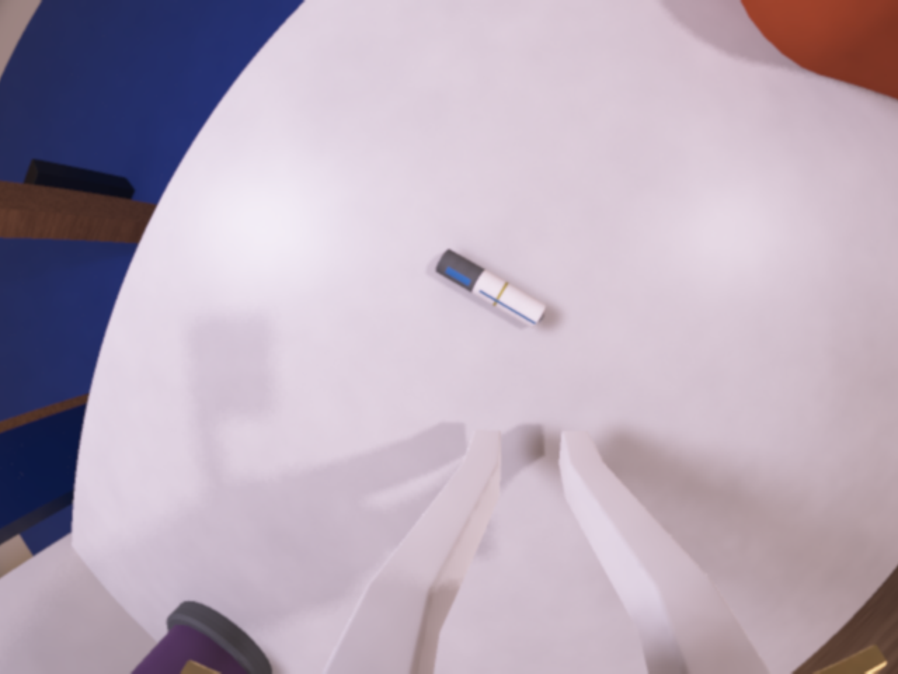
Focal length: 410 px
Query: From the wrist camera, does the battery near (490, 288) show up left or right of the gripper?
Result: In this image, the battery near (490, 288) sits on the gripper's left.
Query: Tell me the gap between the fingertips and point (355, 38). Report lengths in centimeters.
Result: Point (355, 38) sits 19.8 centimeters from the gripper's fingertips.
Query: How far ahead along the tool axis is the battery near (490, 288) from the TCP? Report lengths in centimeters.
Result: The gripper's remaining advance to be level with the battery near (490, 288) is 2.2 centimeters.
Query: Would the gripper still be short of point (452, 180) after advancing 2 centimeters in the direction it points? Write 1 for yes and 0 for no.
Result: 1
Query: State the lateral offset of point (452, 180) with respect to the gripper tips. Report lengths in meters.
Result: The lateral move that lines the hand up with point (452, 180) is 0.031 meters to the left.
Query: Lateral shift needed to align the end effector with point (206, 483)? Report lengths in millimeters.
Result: Taken left-right from the claw, point (206, 483) is located 178 millimeters to the left.
